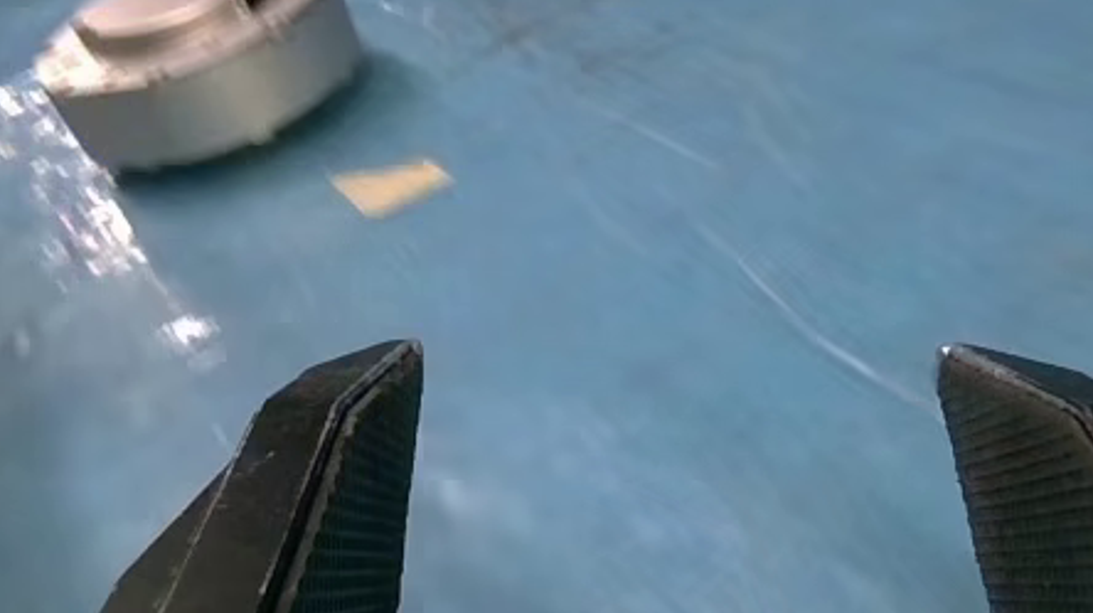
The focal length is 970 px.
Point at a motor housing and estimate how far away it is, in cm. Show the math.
Position in the image: (200, 62)
Opposite edges: (59, 110), (346, 0)
Size in the image = sqrt((346 - 59)^2 + (110 - 0)^2) = 307 px
Actual size ≈ 9.5 cm
Distance from the camera = focal length * actual size / size in the image = 970 * 9.5 / 307 = 30.0 cm
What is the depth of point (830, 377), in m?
0.180
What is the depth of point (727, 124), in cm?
26.3
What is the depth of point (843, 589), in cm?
14.6
